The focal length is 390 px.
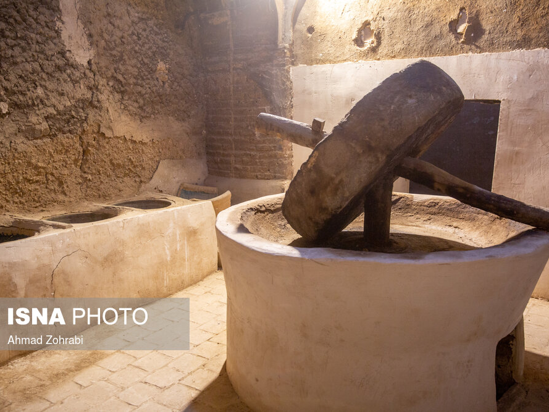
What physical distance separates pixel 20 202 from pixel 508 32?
5.01 metres

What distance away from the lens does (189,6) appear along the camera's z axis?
541 cm

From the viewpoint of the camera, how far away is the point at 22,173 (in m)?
3.83

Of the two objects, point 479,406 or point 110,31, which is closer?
point 479,406

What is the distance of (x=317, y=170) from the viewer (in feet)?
6.63

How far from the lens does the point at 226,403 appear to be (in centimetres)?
248

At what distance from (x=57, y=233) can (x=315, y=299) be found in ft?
7.52

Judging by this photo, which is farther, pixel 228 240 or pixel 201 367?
pixel 201 367

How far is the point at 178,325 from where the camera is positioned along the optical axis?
349 centimetres

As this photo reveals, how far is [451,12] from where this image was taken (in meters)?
4.00

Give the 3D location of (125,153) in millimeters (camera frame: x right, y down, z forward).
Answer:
(-1787, -628, 4754)

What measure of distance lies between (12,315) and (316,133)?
2525 mm

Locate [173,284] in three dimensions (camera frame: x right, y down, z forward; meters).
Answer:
(-1.06, 0.82, 4.15)

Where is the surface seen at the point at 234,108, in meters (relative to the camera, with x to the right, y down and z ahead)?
(-0.55, -1.36, 5.52)

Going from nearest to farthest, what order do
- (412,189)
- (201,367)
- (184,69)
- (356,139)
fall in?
1. (356,139)
2. (201,367)
3. (184,69)
4. (412,189)

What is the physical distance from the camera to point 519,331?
8.07ft

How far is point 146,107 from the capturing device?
196 inches

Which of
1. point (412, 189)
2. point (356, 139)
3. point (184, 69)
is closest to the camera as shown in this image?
point (356, 139)

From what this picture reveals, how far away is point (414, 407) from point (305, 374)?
0.58 metres

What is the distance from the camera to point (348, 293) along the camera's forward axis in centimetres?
190

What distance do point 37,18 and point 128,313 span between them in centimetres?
289

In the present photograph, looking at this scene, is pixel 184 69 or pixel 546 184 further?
pixel 184 69

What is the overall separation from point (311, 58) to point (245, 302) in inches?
144
